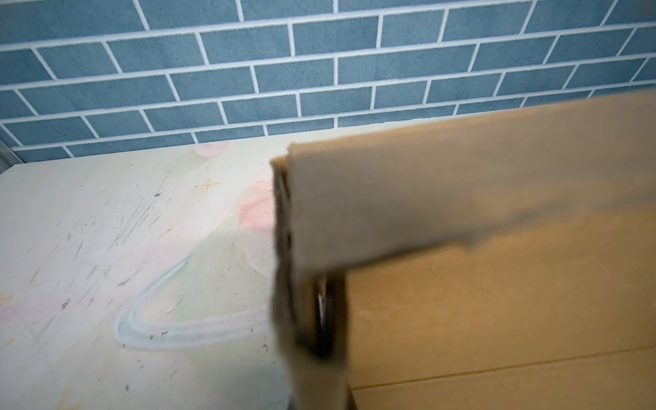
From where this photo was taken, how far away is pixel [329, 371] in centimetres? Write numbers in words.

eight centimetres

Which is the more distant of pixel [466, 89] and pixel [174, 38]?

pixel [466, 89]

What's the depth of pixel [148, 277] in this frame in centimetres? Write numbers in words.

twenty-one centimetres

does the camera sit more than 24 centimetres from pixel [452, 14]

yes

Estimate the camera's range to pixel [237, 147]. Answer in centimetres. Write numbers in words.

thirty-six centimetres

